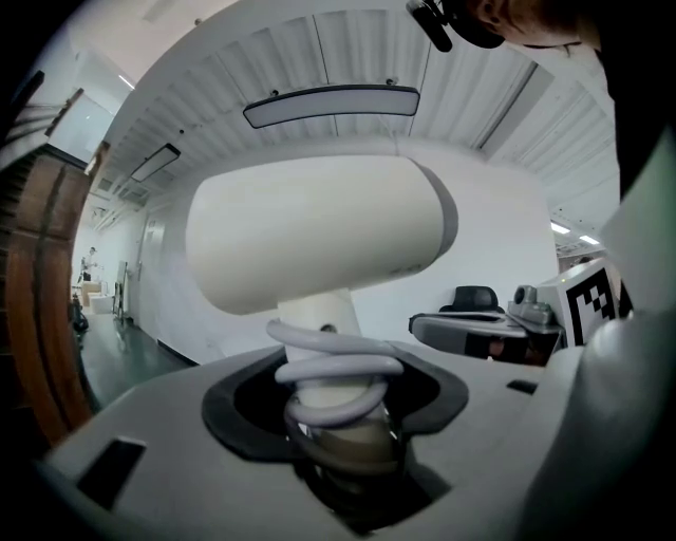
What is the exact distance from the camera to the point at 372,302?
116.9 centimetres

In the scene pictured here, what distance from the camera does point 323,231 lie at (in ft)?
0.24

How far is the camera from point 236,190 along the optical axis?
70 millimetres

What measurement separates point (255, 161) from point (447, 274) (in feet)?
7.46

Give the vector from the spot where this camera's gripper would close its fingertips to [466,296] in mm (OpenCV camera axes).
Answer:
(964, 153, 896)

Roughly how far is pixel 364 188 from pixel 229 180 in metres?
0.07

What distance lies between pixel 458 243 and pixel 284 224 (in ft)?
4.92

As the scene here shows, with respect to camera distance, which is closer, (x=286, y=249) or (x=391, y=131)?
(x=286, y=249)

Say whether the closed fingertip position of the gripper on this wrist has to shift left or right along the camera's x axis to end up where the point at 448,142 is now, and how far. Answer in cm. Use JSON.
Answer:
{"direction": "right", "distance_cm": 119.4}

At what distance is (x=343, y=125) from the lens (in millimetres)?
1282

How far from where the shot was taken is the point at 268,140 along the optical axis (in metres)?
1.45

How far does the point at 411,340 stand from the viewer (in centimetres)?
109.3

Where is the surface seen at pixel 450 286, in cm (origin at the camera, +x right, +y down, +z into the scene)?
(89.1, 14.0, 110.4)

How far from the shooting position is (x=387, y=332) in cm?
112.8

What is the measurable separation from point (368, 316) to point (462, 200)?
134.5 cm

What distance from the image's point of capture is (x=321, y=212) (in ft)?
0.24

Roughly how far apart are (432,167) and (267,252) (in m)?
1.79

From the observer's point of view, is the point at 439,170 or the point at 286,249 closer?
the point at 286,249

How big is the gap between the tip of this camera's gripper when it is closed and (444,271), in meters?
1.31

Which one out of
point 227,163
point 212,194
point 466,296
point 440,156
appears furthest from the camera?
point 227,163

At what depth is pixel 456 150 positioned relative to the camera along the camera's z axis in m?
1.23

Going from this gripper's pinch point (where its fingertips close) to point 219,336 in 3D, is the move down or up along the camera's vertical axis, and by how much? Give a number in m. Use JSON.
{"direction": "down", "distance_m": 0.646}

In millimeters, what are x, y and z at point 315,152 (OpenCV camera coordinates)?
(-231, -1200, 1416)

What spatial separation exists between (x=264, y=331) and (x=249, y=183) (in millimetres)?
1472

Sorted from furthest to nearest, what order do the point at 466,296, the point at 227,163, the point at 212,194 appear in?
the point at 227,163, the point at 466,296, the point at 212,194

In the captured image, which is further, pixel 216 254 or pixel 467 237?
pixel 467 237

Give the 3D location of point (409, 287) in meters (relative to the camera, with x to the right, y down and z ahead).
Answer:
(0.541, 0.142, 1.143)
